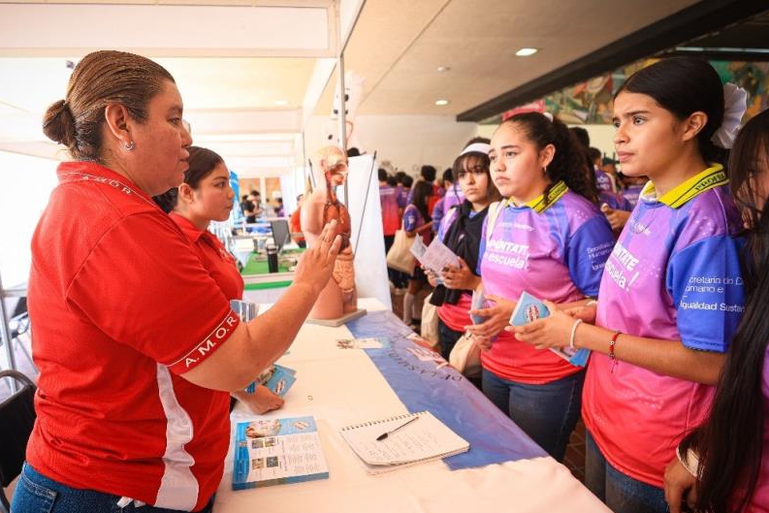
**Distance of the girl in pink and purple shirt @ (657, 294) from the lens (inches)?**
34.5 in.

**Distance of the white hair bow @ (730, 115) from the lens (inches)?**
34.8 in.

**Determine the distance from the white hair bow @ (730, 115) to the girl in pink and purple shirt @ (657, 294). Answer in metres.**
roughly 0.331 m

